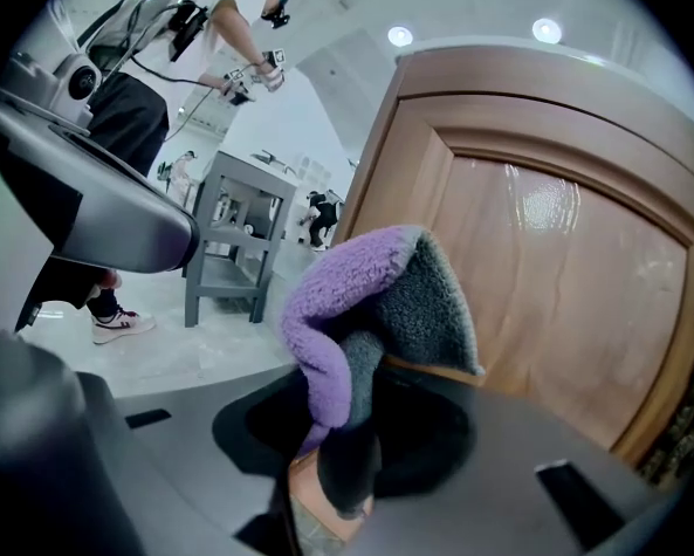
<question>Depth to the cloth at (348, 288), please. In meters, please. Number only.</question>
<answer>0.059</answer>
<question>Need to know if pixel (236, 351) is further from the camera than pixel (351, 123). Return a boolean.</question>
<answer>False</answer>
<question>Which of these is closer to the viewer: pixel (419, 134) or pixel (311, 285)?</question>
<answer>pixel (311, 285)</answer>
<question>Kindly provide the distance between the cloth at (348, 288) and pixel (322, 131). In meters, please. Number only.</question>
<answer>4.604</answer>
<question>does the camera sit more than 1 meter from pixel (322, 131)
Return a boolean.</question>
<answer>True</answer>
<question>Pixel (248, 253) is less than 2 meters from camera, true? Return a boolean.</question>
<answer>True</answer>
